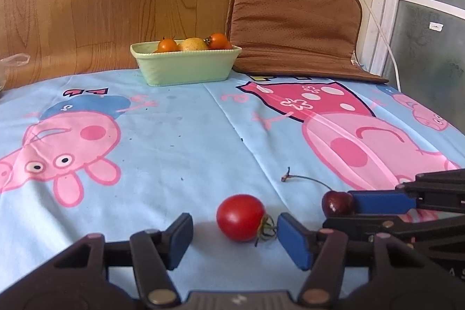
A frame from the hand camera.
Seen in the photo, is the brown cushion located at (x=291, y=24) positioned left or right of the light-blue cloth located at (x=189, y=147)? Answer: right
Does the red tomato located at (x=241, y=213) have a width larger than 6 cm? Answer: no
When the red tomato located at (x=241, y=213) is moved to the brown cushion located at (x=291, y=24), is the motion up or down in the image? Answer: up
